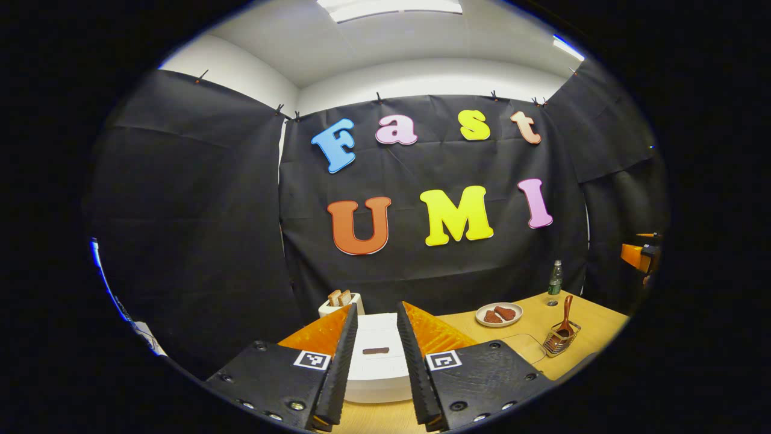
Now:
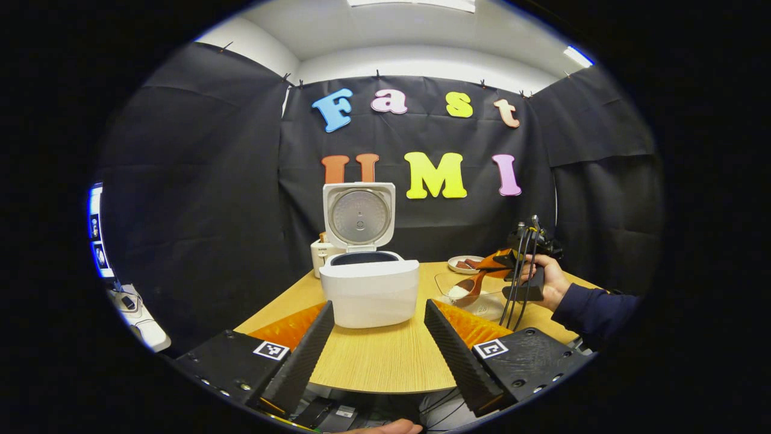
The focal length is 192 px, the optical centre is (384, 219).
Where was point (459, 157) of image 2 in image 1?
[481, 189]
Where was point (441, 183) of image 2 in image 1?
[464, 224]
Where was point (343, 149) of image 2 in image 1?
[349, 193]
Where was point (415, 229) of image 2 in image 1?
[438, 279]
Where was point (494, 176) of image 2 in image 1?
[522, 207]
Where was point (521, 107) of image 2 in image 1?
[539, 118]
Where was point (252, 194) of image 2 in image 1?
[253, 248]
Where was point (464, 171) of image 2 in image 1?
[488, 206]
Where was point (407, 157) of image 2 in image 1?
[423, 196]
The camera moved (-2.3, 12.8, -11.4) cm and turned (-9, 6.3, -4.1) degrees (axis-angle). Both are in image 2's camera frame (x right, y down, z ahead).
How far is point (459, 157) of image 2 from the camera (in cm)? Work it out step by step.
In image 1: (481, 189)
Lens distortion: too large to triangulate
Depth by eye ~ 94.2 cm
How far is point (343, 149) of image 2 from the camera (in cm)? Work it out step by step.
In image 1: (349, 193)
Lens distortion: too large to triangulate
Depth by eye ~ 96.6 cm
